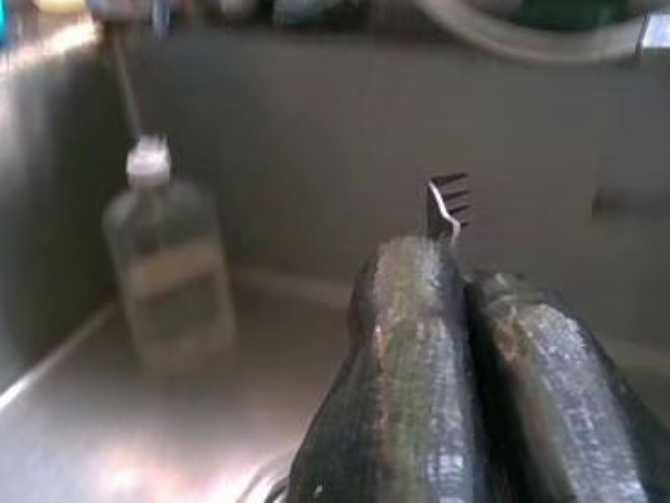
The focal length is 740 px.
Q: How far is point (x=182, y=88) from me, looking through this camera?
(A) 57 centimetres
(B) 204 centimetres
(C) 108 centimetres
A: A
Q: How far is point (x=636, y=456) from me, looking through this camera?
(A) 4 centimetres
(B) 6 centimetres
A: B
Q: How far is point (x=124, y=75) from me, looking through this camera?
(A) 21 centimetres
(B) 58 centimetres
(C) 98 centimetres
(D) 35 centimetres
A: B
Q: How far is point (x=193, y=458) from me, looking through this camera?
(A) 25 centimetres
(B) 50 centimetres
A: B
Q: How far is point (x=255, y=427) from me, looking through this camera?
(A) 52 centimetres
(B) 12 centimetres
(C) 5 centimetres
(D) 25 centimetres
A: A
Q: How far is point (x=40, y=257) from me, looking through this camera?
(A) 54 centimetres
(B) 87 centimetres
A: A
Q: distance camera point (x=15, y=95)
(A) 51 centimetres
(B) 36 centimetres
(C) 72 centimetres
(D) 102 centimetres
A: A
